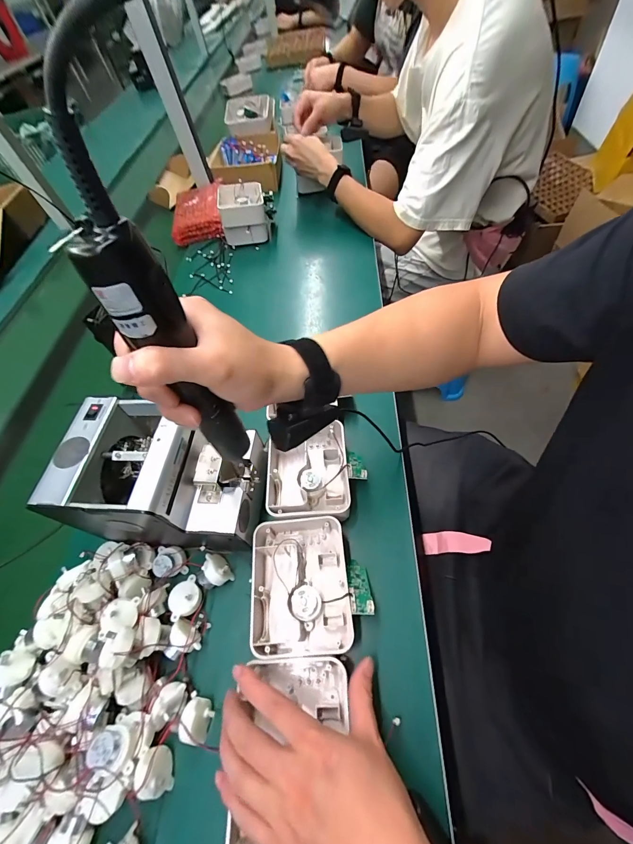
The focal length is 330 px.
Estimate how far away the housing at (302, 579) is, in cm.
36.3
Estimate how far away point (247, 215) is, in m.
0.718
